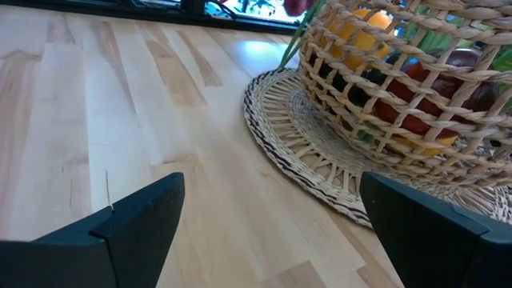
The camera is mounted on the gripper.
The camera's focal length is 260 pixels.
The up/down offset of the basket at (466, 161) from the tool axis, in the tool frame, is 33 millimeters down.
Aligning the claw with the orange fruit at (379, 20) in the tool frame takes 102 millimeters right and 80 millimeters up.
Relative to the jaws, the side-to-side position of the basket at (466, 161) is 169 millimeters right.
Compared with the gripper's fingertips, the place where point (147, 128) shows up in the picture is higher.
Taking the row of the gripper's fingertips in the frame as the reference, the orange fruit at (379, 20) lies above it.
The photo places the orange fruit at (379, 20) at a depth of 231 millimeters.
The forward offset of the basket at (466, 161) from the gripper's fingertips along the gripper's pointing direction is 103 millimeters.
